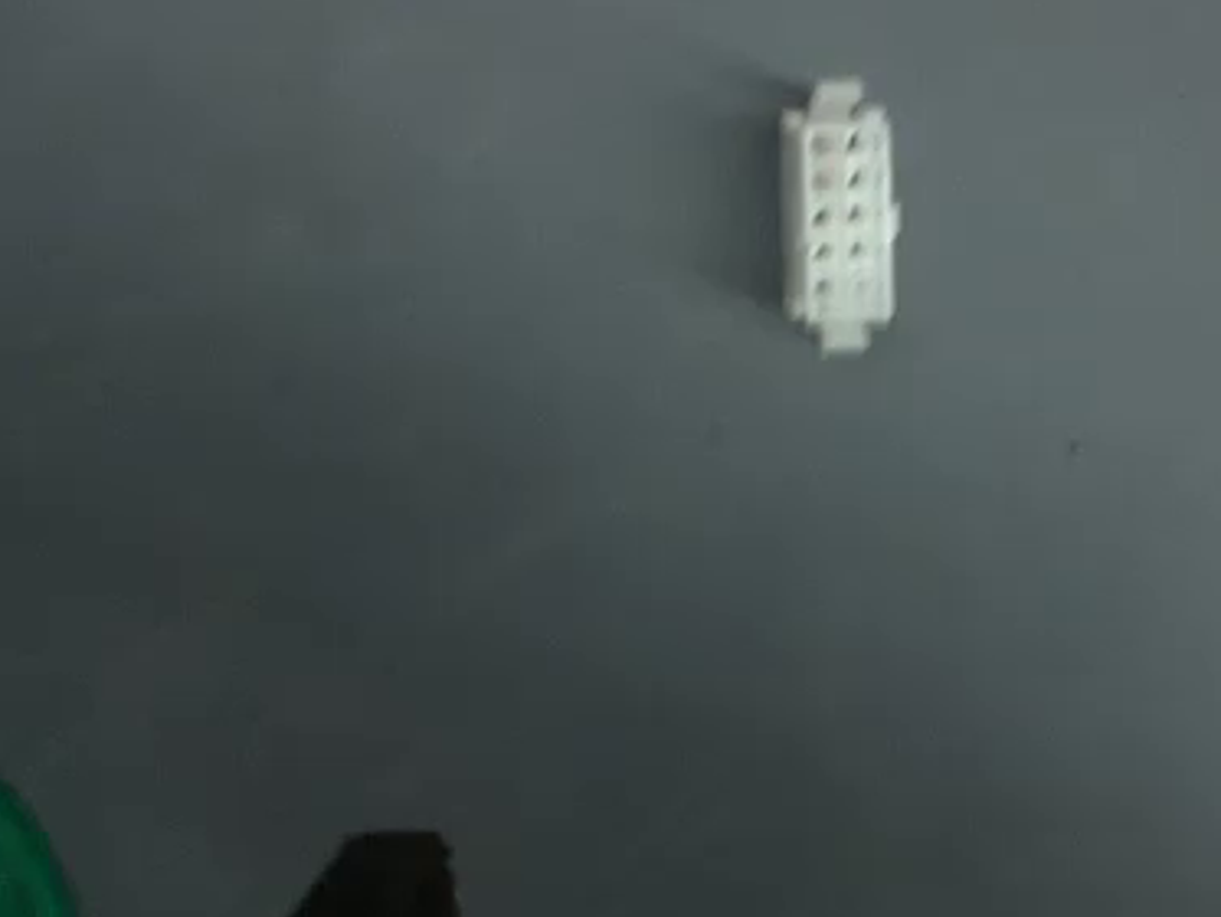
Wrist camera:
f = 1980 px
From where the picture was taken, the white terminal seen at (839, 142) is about 23.0 cm away.
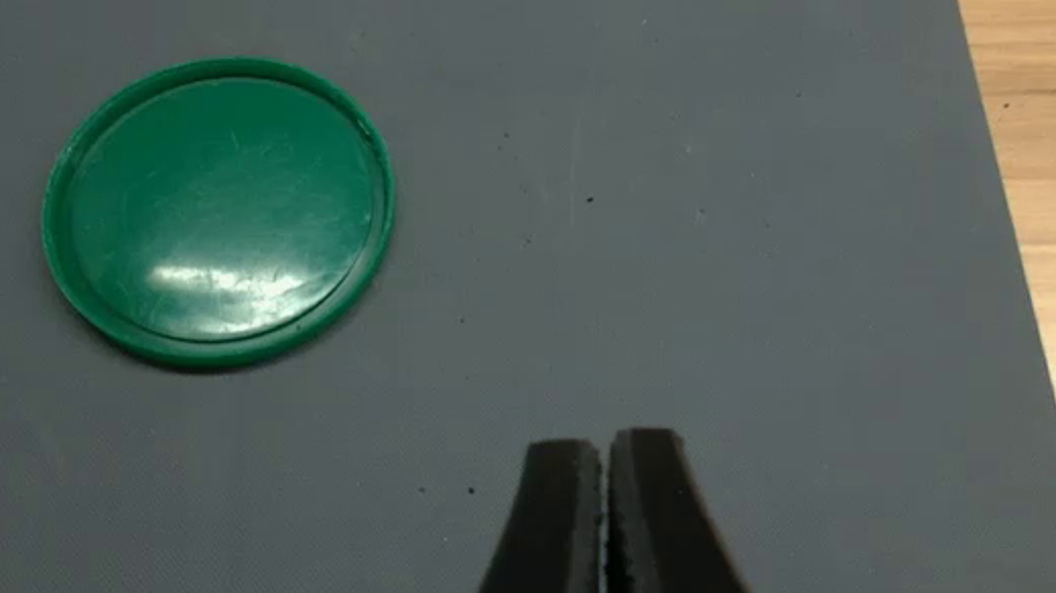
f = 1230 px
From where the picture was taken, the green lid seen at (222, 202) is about 31.5 cm away.
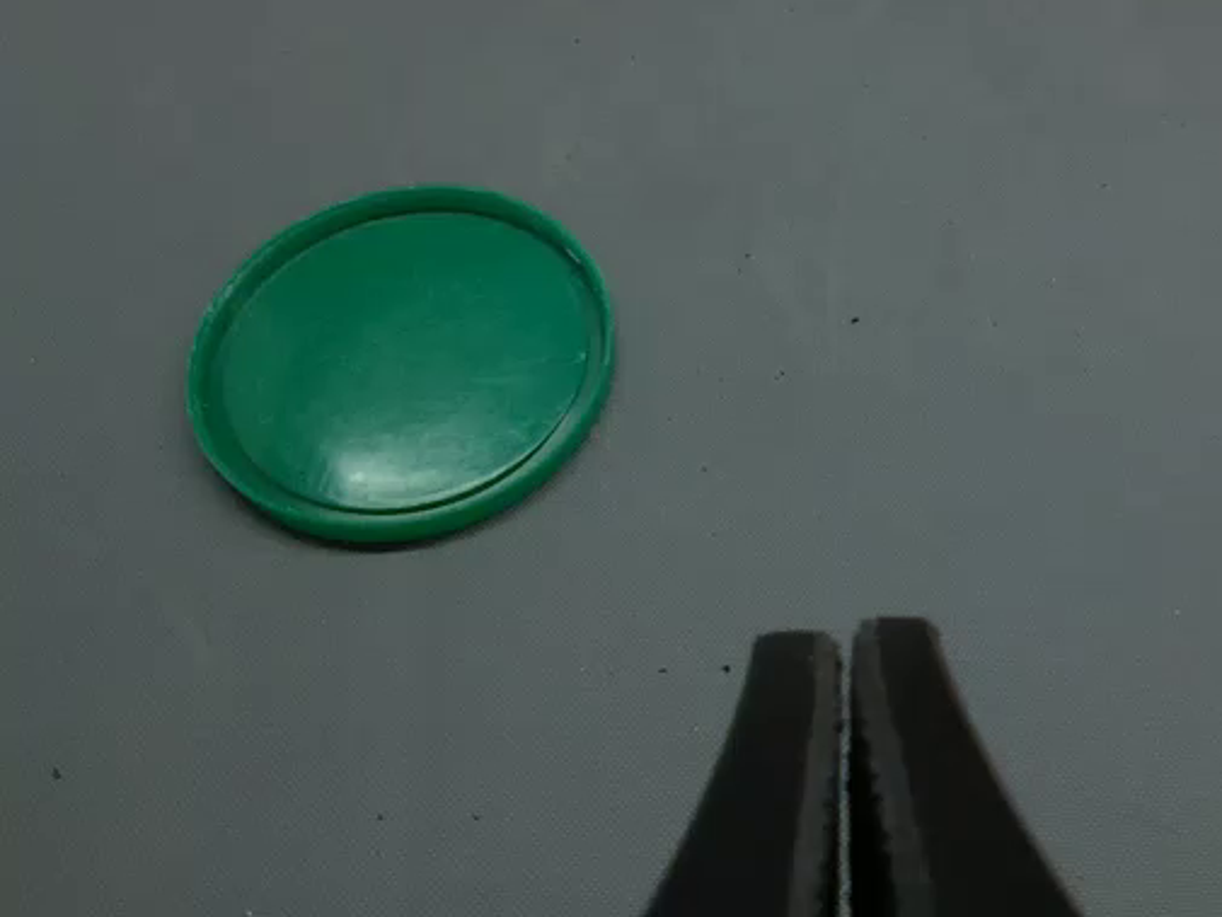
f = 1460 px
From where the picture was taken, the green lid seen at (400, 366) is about 30.5 cm away.
